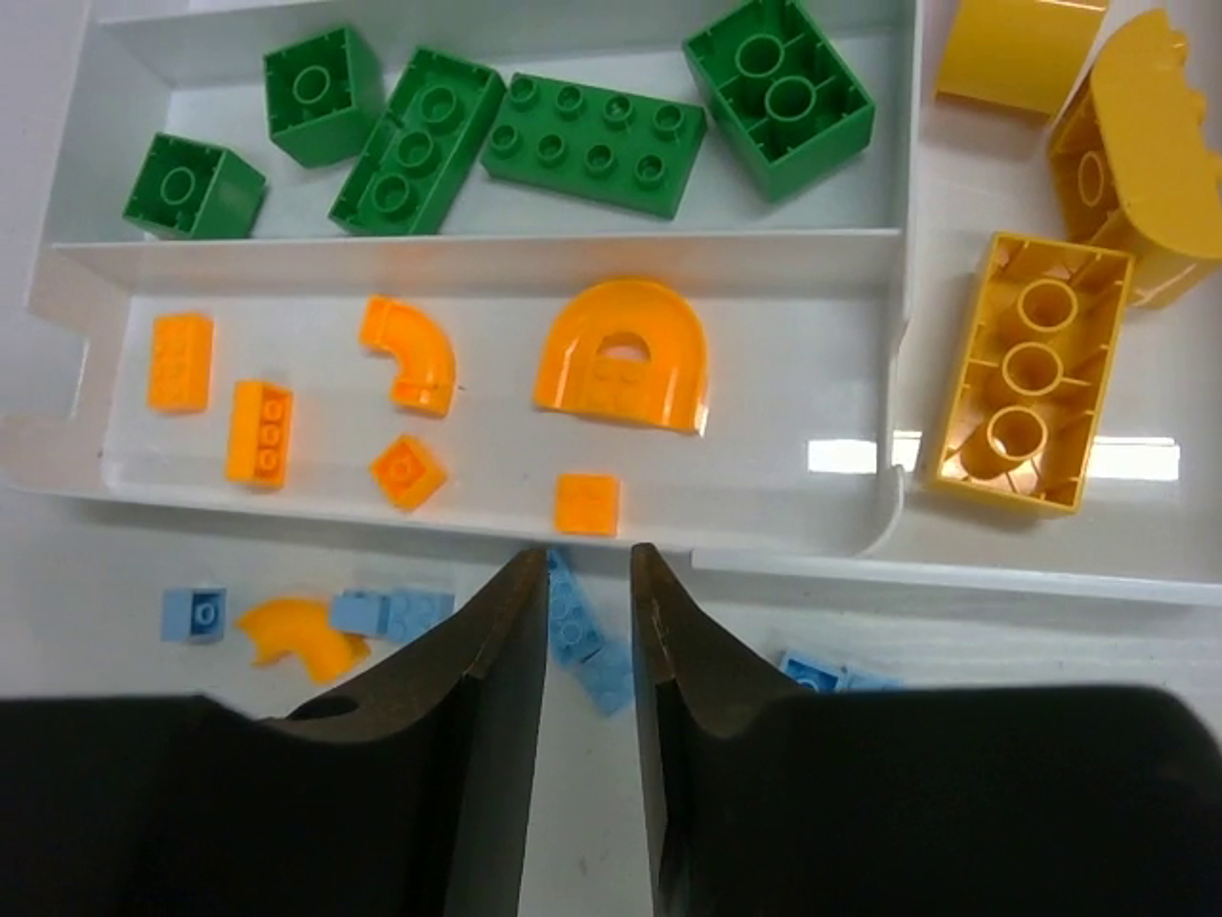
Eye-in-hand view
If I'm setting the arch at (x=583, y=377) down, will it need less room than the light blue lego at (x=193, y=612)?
no
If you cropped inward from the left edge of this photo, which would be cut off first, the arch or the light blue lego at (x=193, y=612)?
the light blue lego
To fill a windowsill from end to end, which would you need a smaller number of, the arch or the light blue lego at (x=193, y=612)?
the arch
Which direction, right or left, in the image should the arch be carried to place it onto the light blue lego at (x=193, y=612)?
left
